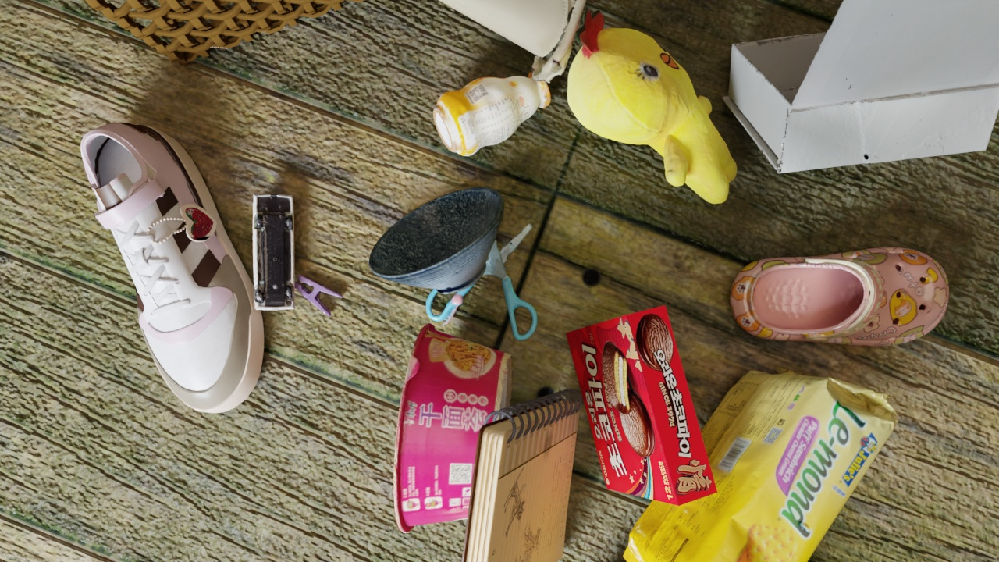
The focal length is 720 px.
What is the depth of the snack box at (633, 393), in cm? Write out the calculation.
Edges: (626, 315), (677, 505)
Real size across the line of sight ≈ 17.3 cm
Size in pixels = √((677 − 626)² + (505 − 315)²) = 197 px
Depth = focal length × real size / size in pixels = 720 × 17.3 / 197 = 63.2 cm
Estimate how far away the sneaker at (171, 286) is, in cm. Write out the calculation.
Edges: (122, 123), (234, 408)
Real size across the line of sight ≈ 28.5 cm
Size in pixels = √((234 − 122)² + (408 − 123)²) = 306 px
Depth = focal length × real size / size in pixels = 720 × 28.5 / 306 = 67.1 cm
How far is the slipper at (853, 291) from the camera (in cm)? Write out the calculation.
Edges: (730, 296), (948, 296)
Real size across the line of sight ≈ 20.0 cm
Size in pixels = 948 − 730 = 218 px
Depth = focal length × real size / size in pixels = 720 × 20.0 / 218 = 66.1 cm
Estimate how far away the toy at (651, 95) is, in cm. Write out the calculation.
Edges: (570, 63), (736, 175)
Real size across the line of sight ≈ 18.3 cm
Size in pixels = √((736 − 570)² + (175 − 63)²) = 200 px
Depth = focal length × real size / size in pixels = 720 × 18.3 / 200 = 65.9 cm
